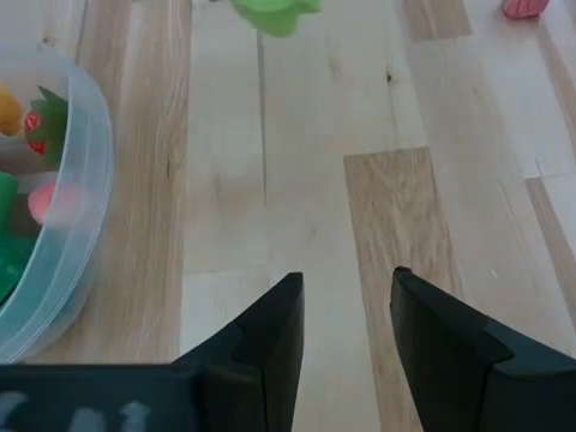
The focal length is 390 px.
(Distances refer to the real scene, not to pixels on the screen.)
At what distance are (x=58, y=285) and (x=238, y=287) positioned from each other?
7.5 centimetres

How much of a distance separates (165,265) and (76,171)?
61mm

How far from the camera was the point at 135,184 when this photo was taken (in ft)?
0.725

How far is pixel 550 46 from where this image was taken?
0.722ft

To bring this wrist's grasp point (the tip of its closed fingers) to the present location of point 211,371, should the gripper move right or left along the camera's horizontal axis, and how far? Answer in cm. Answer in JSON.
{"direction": "left", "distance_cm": 2.4}

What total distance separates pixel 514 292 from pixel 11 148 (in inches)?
11.06

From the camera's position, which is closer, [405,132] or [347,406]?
[347,406]

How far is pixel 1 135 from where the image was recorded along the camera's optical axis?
0.236m

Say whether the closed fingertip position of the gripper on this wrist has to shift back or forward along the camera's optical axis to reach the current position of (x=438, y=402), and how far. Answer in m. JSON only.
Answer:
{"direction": "back", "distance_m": 0.035}

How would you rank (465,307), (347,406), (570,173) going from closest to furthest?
(465,307)
(347,406)
(570,173)

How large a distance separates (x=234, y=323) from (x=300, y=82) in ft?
0.620

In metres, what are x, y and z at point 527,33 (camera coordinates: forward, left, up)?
(0.226, -0.145, 0.110)

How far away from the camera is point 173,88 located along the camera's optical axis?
244 millimetres

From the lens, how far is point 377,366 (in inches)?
6.60

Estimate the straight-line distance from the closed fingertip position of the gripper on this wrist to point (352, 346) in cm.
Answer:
7.6

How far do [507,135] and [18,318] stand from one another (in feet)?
0.778

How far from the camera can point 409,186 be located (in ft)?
0.650

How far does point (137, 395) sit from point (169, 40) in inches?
10.56

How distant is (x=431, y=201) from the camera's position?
194 millimetres

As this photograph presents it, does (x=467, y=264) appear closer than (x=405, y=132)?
Yes

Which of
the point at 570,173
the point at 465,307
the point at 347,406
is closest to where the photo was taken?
the point at 465,307

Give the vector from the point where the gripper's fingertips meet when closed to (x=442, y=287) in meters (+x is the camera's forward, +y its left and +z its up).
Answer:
(0.068, -0.056, -0.013)

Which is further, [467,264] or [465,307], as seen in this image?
[467,264]

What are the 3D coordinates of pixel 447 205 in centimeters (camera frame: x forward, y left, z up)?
(19.2, -8.0, 0.5)

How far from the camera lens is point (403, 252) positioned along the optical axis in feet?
0.608

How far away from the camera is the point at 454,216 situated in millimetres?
189

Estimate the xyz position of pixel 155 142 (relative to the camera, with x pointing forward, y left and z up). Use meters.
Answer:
(0.230, 0.077, 0.043)
